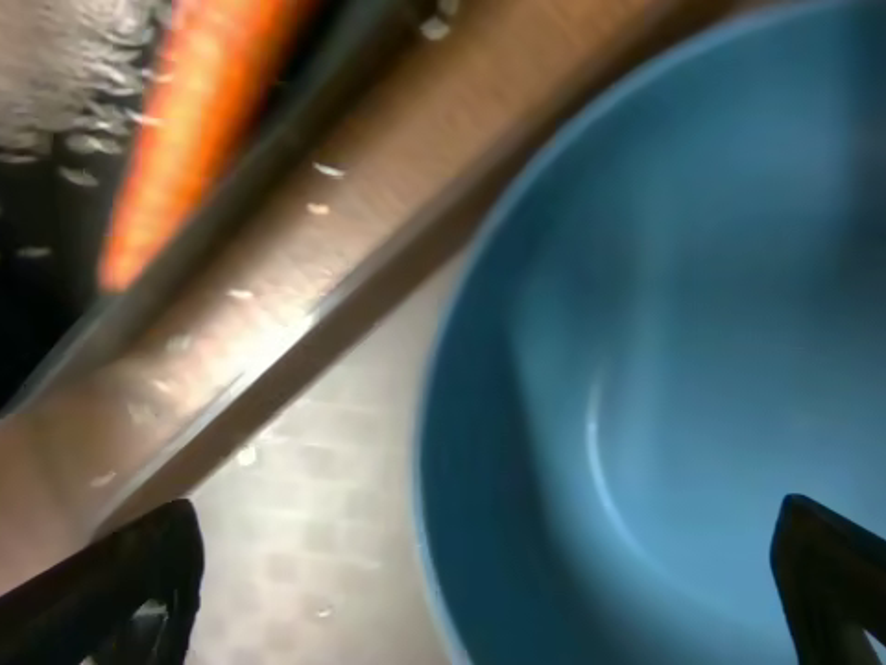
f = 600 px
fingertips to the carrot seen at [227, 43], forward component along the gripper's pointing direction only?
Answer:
9.7 cm
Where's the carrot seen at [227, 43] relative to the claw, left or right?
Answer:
left
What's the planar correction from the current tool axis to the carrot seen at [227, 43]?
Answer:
left: 6.8 cm, up: 7.5 cm
